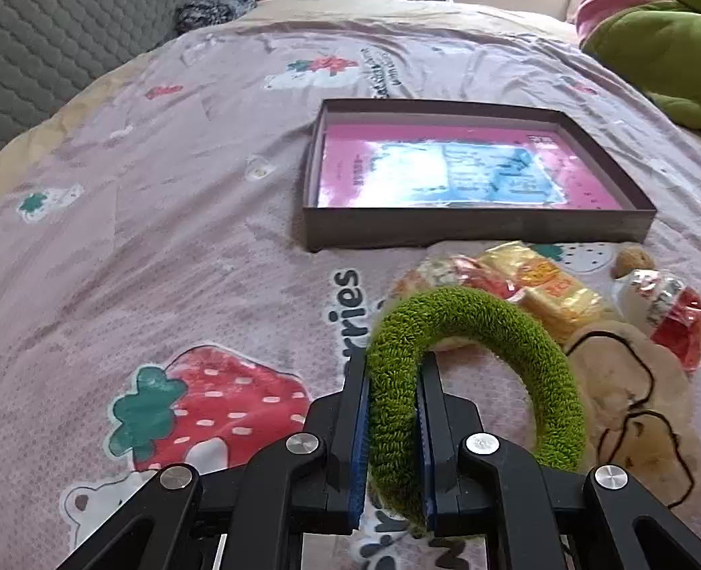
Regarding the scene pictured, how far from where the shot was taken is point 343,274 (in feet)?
0.915

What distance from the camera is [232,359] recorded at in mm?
225

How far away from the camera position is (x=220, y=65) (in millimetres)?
622

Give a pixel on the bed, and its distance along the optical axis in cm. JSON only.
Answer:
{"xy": [135, 233], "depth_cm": 30.4}

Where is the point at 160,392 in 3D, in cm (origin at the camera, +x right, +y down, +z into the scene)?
(-10.5, 5.9, 20.5)

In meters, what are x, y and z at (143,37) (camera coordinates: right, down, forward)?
(-0.594, -0.656, 0.888)

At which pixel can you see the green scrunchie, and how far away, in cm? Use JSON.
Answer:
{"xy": [470, 373], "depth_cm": 21.3}

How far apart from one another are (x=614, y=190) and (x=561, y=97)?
0.299 metres

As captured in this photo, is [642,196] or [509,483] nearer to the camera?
[509,483]

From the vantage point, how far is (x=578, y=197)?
13.44 inches

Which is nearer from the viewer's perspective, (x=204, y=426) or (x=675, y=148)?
(x=204, y=426)

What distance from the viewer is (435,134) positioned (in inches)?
16.98

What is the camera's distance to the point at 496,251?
243 millimetres

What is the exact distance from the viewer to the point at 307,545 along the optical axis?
154mm

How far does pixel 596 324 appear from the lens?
0.163m

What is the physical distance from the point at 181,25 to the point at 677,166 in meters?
1.348

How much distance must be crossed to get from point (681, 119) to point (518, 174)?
50.1 centimetres

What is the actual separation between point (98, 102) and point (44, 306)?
481 millimetres

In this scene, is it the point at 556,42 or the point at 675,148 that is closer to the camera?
the point at 675,148
